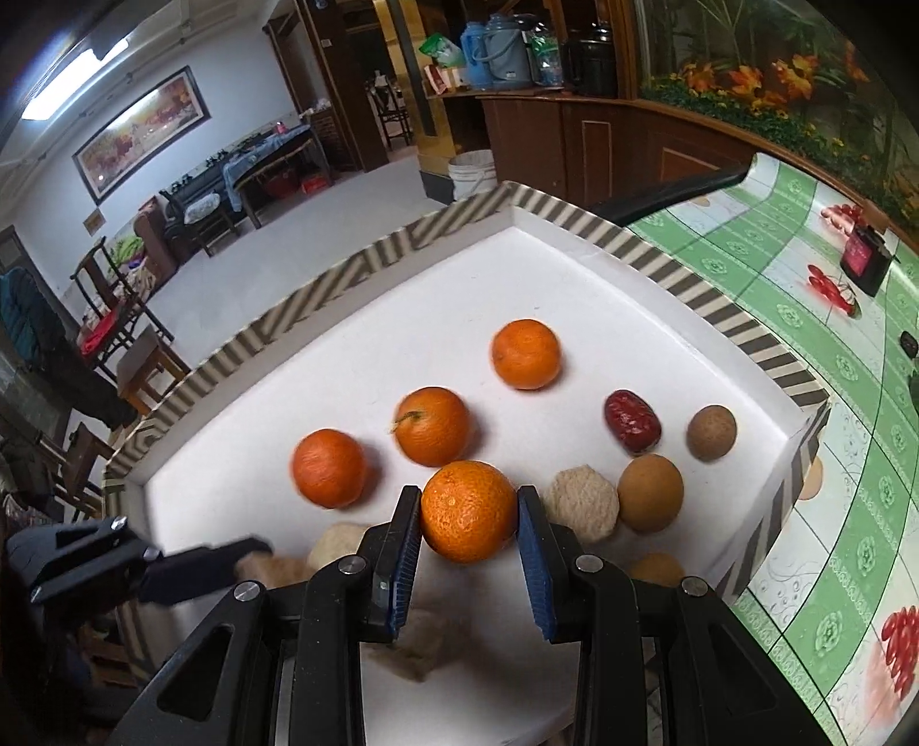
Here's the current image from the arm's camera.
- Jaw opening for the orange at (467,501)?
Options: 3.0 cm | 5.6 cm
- 3.0 cm
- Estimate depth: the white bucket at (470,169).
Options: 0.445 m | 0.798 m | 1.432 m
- 1.432 m
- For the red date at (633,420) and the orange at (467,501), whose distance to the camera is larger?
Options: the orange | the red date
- the red date
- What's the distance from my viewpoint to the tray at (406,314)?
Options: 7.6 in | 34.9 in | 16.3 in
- 7.6 in
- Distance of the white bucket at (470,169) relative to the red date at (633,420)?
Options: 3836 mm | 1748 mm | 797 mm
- 1748 mm
